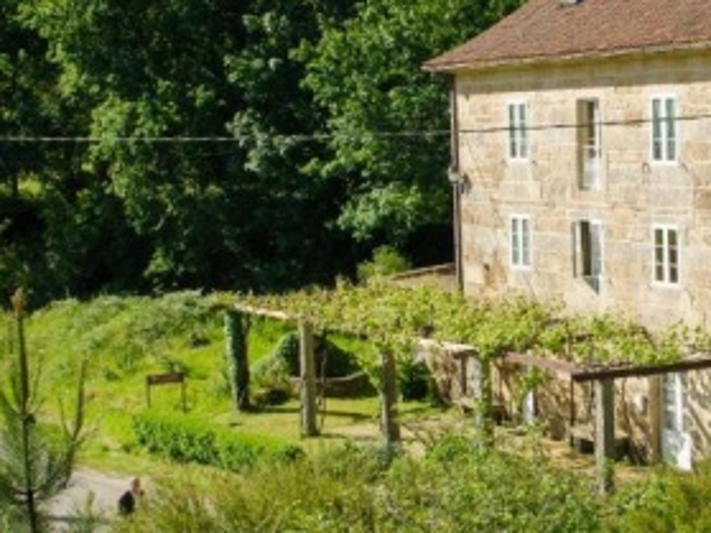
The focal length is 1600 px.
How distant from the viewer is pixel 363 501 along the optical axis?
1292cm

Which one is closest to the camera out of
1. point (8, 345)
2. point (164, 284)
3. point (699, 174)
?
point (8, 345)

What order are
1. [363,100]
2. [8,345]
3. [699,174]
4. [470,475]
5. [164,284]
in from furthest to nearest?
1. [164,284]
2. [363,100]
3. [699,174]
4. [470,475]
5. [8,345]

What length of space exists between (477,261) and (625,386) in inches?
208

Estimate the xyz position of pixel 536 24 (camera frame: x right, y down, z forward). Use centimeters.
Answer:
(320, -429, 2827)

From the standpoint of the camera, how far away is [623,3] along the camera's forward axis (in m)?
26.5

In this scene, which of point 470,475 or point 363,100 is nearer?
point 470,475

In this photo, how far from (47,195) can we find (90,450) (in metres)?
14.3

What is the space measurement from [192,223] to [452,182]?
10.0 meters

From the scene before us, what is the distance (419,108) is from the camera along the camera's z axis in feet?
110

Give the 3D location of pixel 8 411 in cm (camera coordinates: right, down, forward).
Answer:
(-161, 68, 775)

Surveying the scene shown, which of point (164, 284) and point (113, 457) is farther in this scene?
point (164, 284)

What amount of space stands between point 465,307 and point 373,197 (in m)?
9.13

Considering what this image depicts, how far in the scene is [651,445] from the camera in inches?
961

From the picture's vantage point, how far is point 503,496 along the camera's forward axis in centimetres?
1226

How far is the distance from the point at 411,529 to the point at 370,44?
2416cm

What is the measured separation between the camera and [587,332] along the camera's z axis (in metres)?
23.7

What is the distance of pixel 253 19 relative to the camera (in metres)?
38.3

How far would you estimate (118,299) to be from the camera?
126ft

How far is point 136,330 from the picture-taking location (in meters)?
35.8

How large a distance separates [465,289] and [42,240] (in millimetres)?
18054

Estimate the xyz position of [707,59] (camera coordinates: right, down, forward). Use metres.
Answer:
(5.09, -3.00, 22.91)
